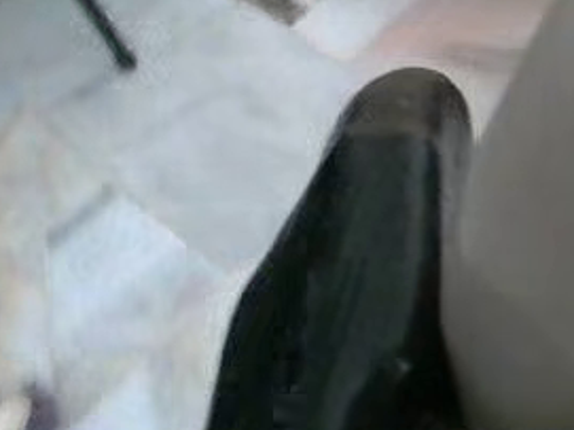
The point at 56,248 vs the point at 191,32, which is nearer the lens?
The point at 56,248 is closer.
The point at 572,316 vs the point at 198,18, which is nearer the lens?
The point at 572,316 is closer.
How far back from the lens is the point at 255,45? (Unit: cm)
112.3 cm or so.
If you stretched a string from the point at 255,45 straight to the point at 191,32, how long would it be? (Unit: cm)
They're about 9.2 cm apart.
